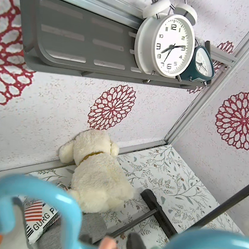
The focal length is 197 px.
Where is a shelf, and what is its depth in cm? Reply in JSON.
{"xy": [78, 43], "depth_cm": 31.6}
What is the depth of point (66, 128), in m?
0.569
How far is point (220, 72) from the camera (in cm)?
82.0
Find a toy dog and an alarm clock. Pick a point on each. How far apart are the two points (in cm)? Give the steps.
Toy dog: pixel (99, 177), depth ≈ 48.6 cm
Alarm clock: pixel (165, 46), depth ≈ 37.7 cm
Offset in the image plane ≈ 29.2 cm
Depth offset = 48.6 - 37.7 = 10.9 cm
Straight-line distance = sqrt(offset in the image plane^2 + depth offset^2) = sqrt(29.2^2 + 10.9^2) = 31.2 cm
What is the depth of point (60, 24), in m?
0.297
